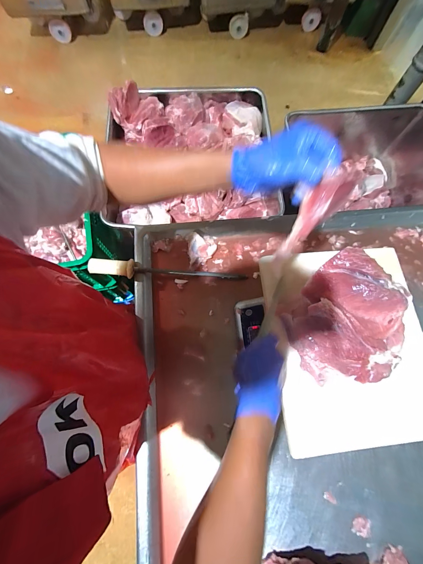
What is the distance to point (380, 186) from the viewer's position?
119.1cm

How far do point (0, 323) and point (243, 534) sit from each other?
0.286 metres

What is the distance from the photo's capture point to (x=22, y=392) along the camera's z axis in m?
0.178

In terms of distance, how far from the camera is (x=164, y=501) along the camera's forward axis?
0.498 m

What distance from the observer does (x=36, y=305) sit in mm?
221

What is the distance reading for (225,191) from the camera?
39.50 inches

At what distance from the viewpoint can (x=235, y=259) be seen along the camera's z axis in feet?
2.178

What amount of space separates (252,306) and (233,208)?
1.982 ft

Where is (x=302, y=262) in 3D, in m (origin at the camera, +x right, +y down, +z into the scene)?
(0.193, -0.041, 0.511)

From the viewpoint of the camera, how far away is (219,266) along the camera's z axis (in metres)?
0.651

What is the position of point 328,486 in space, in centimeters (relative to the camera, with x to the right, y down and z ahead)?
(24.8, 43.2, 51.1)

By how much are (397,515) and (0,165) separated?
34.12 inches

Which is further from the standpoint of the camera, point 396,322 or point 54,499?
point 396,322

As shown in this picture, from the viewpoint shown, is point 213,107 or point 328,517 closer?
point 328,517

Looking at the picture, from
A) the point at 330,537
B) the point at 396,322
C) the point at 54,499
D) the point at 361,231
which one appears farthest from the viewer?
the point at 361,231

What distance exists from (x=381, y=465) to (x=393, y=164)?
4.659 ft

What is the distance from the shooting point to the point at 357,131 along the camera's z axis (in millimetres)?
1166

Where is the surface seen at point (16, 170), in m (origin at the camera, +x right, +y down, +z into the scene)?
(-0.183, -0.105, 0.228)

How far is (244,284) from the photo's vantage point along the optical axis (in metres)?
0.643

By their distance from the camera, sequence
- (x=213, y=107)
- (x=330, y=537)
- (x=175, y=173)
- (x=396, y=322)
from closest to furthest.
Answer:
(x=175, y=173), (x=396, y=322), (x=330, y=537), (x=213, y=107)

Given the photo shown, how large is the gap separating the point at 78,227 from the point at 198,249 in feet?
1.964

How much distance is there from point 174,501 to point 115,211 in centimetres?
91.1

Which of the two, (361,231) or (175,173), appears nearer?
(175,173)
